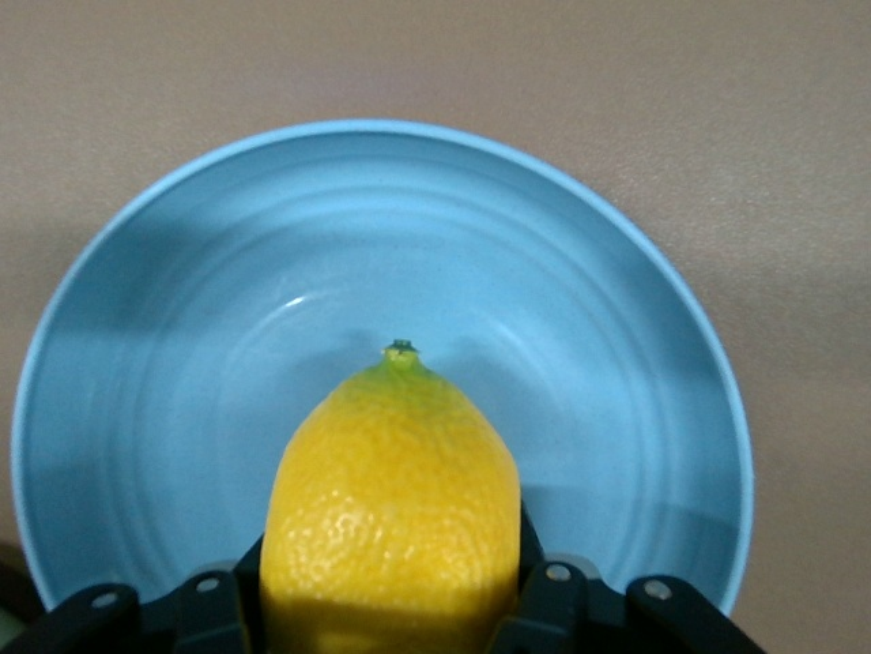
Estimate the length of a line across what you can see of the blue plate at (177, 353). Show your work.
True size ≈ 18.4 cm
Edges: (24, 362), (730, 369)
Size in the image = √((730 - 24)² + (369 - 362)²) = 706 px
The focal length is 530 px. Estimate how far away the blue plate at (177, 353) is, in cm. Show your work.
Depth = focal length · true size / size in the image = 530 · 18.4 / 706 = 13.8 cm
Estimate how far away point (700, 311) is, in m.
0.127
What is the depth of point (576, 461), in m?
0.153
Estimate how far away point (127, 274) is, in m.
0.141
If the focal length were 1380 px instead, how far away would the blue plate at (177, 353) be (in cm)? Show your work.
Depth = focal length · true size / size in the image = 1380 · 18.4 / 706 = 36.0 cm
